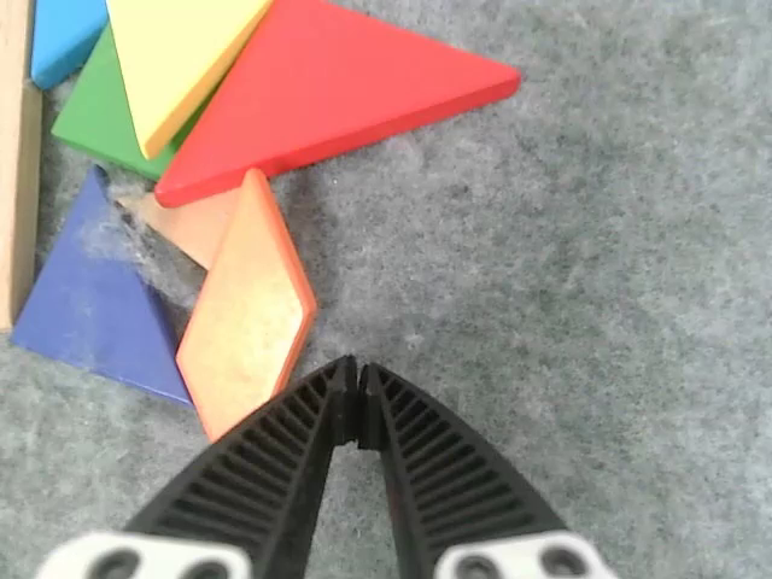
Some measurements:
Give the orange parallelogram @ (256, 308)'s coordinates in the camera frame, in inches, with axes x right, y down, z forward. (-1.1, 0.2, 4.9)
